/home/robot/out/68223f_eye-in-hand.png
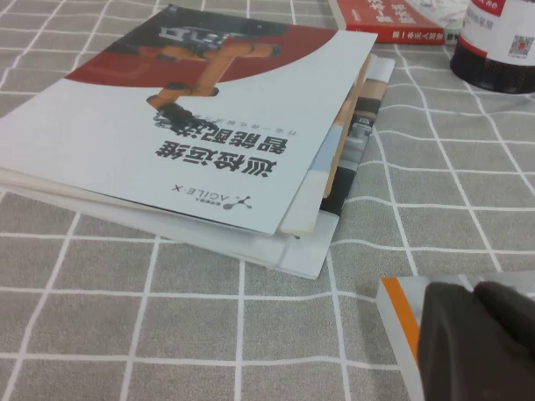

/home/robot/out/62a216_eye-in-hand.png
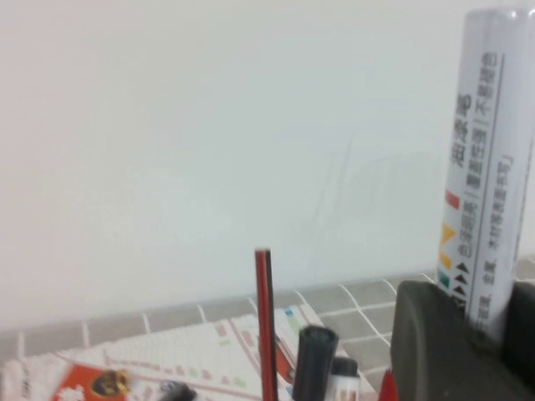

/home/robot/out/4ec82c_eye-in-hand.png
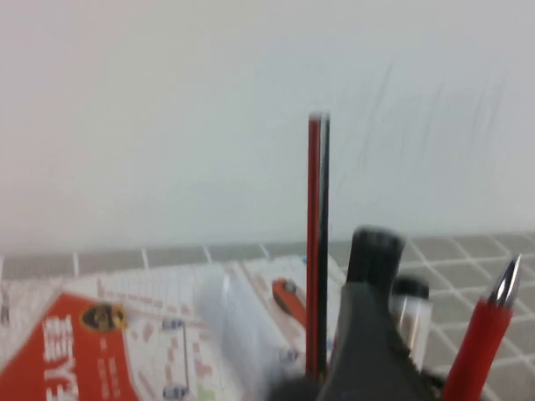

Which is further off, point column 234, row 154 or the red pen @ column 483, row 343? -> point column 234, row 154
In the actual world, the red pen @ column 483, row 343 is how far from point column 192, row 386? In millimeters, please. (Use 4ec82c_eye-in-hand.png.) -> 169
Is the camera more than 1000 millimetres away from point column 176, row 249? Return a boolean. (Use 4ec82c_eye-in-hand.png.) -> false
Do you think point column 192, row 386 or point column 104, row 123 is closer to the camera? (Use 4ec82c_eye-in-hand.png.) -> point column 192, row 386
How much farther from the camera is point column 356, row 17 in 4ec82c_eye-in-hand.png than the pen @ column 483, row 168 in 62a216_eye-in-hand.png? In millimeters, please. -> 262
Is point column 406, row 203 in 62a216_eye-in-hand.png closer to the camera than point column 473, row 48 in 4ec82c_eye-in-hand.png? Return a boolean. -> false
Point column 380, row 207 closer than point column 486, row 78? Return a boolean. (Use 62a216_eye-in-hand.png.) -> false
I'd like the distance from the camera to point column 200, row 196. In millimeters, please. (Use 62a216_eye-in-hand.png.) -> 434
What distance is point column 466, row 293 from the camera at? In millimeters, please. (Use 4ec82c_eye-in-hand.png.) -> 441
